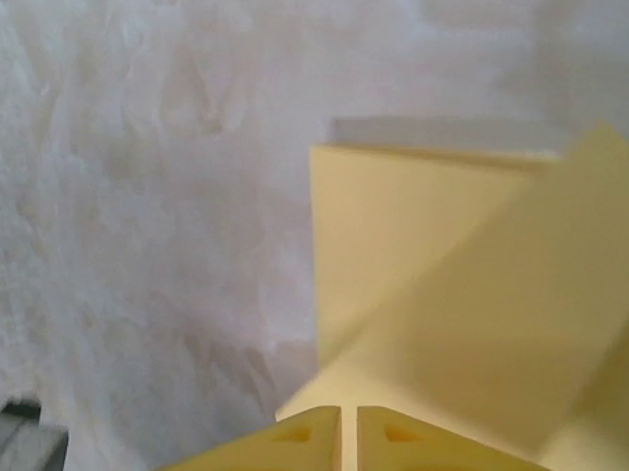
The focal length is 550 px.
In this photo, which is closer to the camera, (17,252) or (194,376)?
(194,376)

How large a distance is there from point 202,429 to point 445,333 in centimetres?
11.7

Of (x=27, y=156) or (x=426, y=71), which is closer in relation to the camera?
(x=426, y=71)

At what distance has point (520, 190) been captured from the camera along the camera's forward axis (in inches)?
3.73

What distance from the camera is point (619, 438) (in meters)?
0.089

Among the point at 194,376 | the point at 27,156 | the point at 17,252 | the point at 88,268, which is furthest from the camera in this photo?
the point at 17,252

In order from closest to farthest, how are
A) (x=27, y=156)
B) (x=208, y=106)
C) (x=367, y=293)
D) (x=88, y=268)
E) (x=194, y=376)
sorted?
(x=367, y=293), (x=208, y=106), (x=194, y=376), (x=88, y=268), (x=27, y=156)

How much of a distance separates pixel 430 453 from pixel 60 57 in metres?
0.230

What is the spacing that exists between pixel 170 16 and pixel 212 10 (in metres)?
0.023

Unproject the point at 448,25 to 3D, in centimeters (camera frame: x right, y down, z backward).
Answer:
(2.5, -3.9, -10.1)

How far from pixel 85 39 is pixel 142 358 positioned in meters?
0.126

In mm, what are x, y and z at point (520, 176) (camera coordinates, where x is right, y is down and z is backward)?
(36, -10, -94)

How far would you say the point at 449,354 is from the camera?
108mm

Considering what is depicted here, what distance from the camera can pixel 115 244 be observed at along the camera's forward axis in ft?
0.733

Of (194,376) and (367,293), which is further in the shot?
(194,376)

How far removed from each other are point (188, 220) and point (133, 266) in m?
0.048

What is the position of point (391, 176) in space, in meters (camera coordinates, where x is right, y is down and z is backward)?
(0.016, -0.013, -0.116)

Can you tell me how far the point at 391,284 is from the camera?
4.74 inches

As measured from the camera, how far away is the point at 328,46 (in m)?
0.124

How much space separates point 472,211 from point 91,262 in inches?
7.53

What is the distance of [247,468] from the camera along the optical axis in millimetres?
69

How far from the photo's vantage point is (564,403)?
9.3cm

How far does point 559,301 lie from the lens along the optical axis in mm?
92
